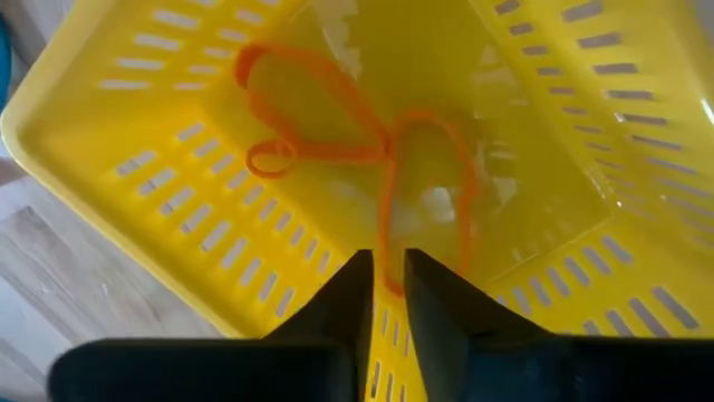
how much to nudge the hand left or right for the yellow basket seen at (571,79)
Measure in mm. right by 45
